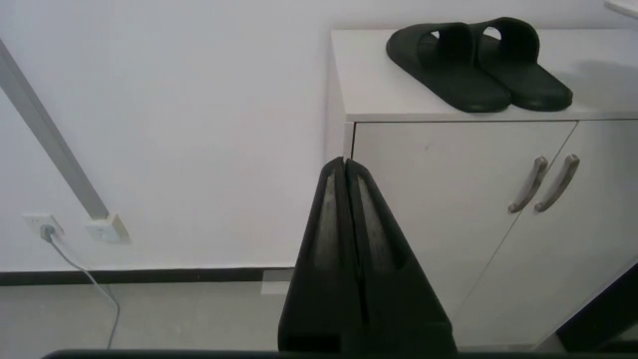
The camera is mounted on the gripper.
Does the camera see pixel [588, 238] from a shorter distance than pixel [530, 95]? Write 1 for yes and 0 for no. 0
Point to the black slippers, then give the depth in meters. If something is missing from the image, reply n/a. [479, 62], 0.385 metres
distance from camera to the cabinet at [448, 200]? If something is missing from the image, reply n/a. The distance from the camera to the cabinet at [448, 200] is 0.408 metres.
